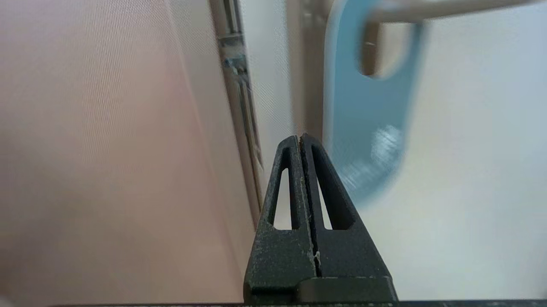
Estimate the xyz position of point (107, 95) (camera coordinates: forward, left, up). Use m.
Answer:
(0.245, 0.148, 0.055)

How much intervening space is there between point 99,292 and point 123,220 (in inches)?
5.71

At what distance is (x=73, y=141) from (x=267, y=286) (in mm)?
277

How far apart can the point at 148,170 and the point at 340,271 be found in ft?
0.893

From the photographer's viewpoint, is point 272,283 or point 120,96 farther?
point 120,96

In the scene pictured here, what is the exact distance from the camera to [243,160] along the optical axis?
31.1 centimetres

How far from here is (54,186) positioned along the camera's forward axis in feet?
0.939

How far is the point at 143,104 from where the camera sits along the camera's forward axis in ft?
0.835

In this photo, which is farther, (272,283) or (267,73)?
(267,73)

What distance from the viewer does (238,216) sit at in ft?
1.190

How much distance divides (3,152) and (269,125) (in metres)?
0.248

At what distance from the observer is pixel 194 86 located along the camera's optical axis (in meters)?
0.251

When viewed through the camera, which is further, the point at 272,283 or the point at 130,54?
the point at 130,54

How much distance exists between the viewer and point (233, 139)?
292 millimetres

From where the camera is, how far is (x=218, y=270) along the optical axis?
1.396ft

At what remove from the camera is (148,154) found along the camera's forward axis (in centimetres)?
28.5

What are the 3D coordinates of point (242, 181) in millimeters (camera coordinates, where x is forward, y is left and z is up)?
(328, 37, -28)
